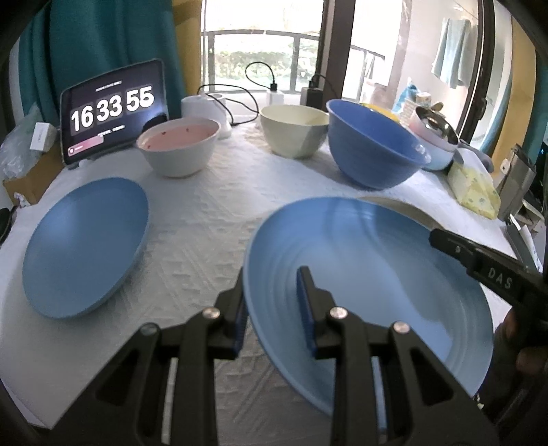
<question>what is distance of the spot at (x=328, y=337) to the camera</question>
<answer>The spot at (x=328, y=337) has a depth from the camera of 0.070 m.</answer>
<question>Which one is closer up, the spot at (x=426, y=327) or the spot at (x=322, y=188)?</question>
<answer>For the spot at (x=426, y=327) versus the spot at (x=322, y=188), closer to the camera is the spot at (x=426, y=327).</answer>
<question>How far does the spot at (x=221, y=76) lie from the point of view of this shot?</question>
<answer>Along the camera's viewing axis, the spot at (x=221, y=76) is 1.547 m out.</answer>
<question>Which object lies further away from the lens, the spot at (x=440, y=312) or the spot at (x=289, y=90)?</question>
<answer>Of the spot at (x=440, y=312) and the spot at (x=289, y=90), the one sitting further away is the spot at (x=289, y=90).</answer>
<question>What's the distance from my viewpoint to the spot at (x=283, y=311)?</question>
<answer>The depth of the spot at (x=283, y=311) is 0.112 m.</answer>
